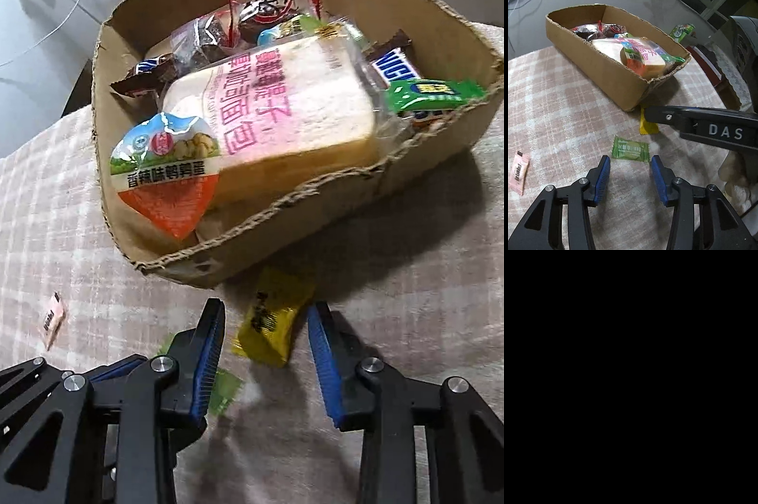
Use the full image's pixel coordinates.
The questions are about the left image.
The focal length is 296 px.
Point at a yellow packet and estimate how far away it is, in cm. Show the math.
Pixel: (272, 319)
Edge pixels: (256, 361), (292, 274)
Size in the image = sqrt((292 - 256)^2 + (361 - 274)^2) = 94 px
Real size ≈ 4.5 cm
Distance = focal length * real size / size in the image = 296 * 4.5 / 94 = 14.2 cm
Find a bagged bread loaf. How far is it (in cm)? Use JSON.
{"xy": [286, 123], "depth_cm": 10.7}
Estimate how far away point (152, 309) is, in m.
0.16
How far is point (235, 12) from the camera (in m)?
0.16
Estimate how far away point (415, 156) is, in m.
0.08
